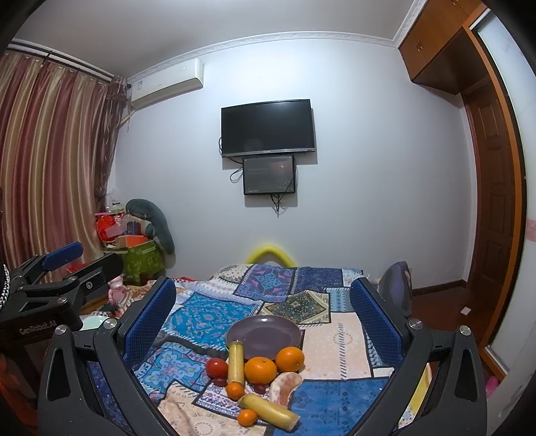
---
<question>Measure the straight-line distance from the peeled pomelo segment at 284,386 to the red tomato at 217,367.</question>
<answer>Approximately 0.14 metres.</answer>
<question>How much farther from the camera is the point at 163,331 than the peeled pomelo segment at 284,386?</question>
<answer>Approximately 0.17 metres.</answer>
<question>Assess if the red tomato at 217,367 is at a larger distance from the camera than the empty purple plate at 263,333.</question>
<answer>No.</answer>
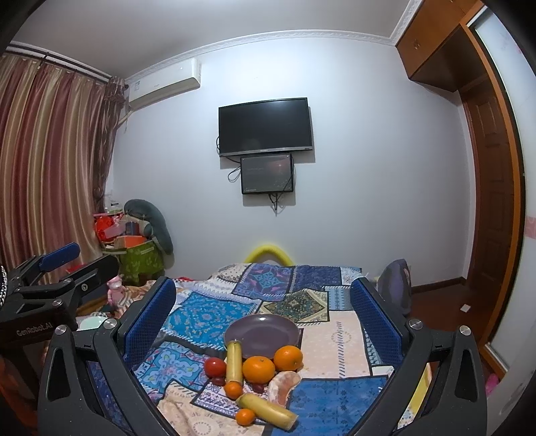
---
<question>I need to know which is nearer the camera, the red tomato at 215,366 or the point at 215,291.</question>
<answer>The red tomato at 215,366.</answer>
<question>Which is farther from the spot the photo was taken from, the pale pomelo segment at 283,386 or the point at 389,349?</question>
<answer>The pale pomelo segment at 283,386.</answer>
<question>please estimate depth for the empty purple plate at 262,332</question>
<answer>Approximately 0.51 metres.</answer>
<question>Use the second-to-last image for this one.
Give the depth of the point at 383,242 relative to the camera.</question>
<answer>Approximately 1.48 metres.</answer>
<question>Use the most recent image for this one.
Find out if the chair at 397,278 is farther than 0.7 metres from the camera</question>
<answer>Yes.</answer>
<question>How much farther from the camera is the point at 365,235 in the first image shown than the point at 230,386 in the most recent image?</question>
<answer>1.20 metres.</answer>
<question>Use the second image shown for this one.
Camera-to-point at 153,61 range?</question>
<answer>Approximately 1.47 metres.</answer>
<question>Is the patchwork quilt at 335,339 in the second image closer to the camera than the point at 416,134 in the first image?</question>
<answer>Yes.</answer>
